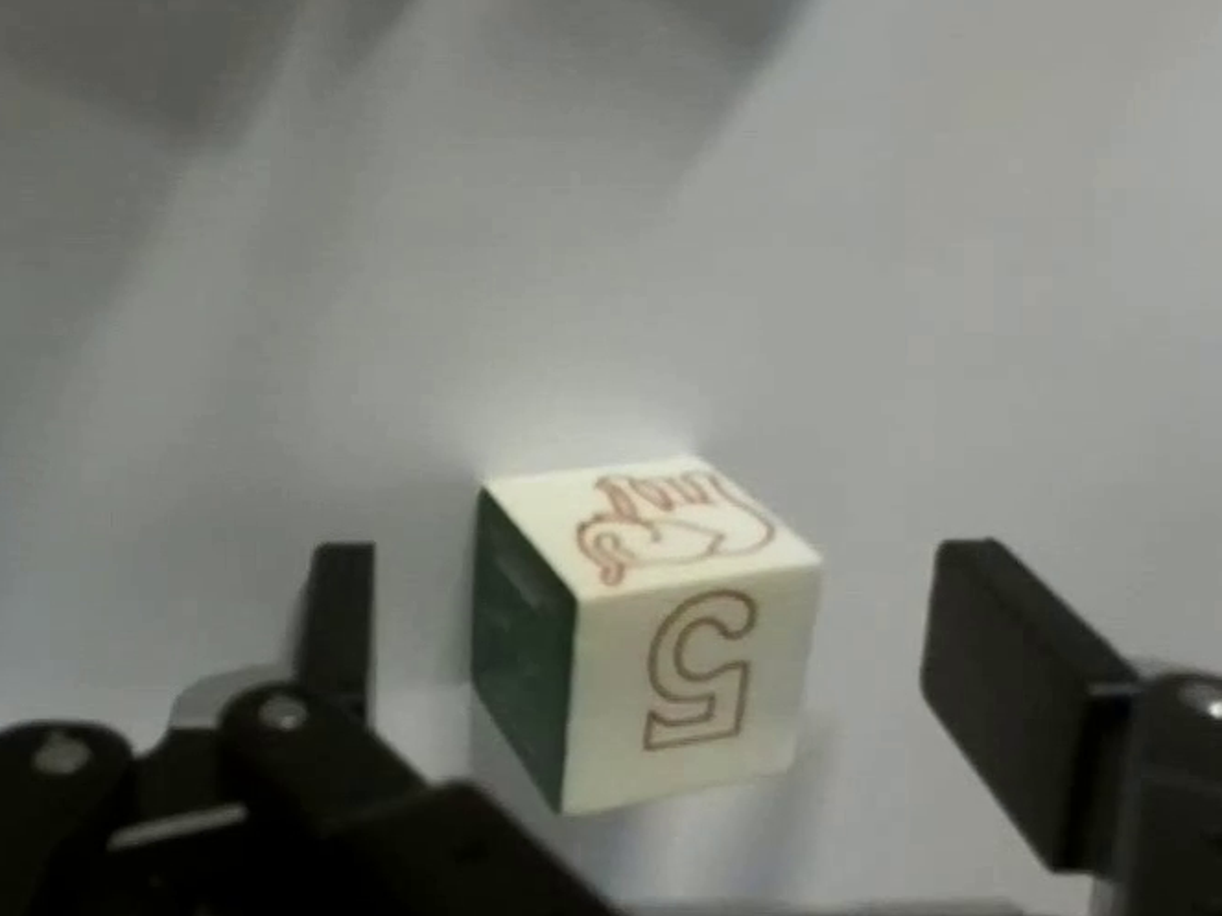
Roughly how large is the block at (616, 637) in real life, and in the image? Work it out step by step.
Actual size ≈ 4.4 cm
Edges: (472, 654), (814, 614)
Size in pixels = √((814 - 472)² + (654 - 614)²) = 344 px
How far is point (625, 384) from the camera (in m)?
0.17
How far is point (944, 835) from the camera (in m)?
0.22
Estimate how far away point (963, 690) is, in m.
0.15
